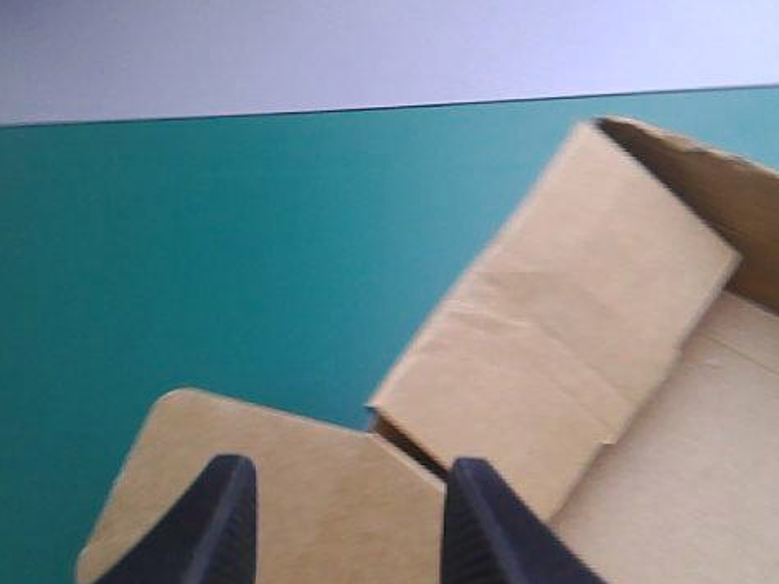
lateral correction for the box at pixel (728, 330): Right
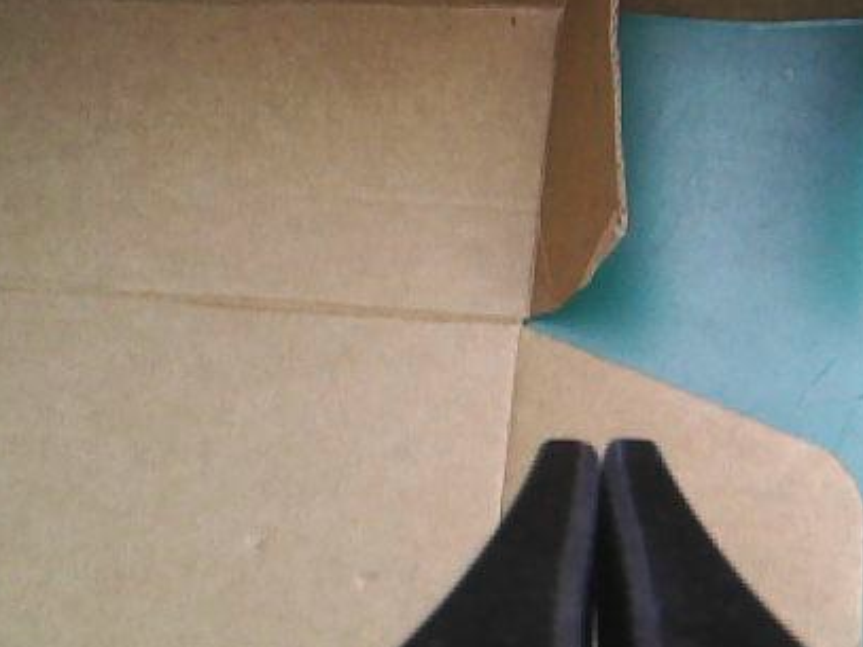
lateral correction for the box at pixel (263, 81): Left
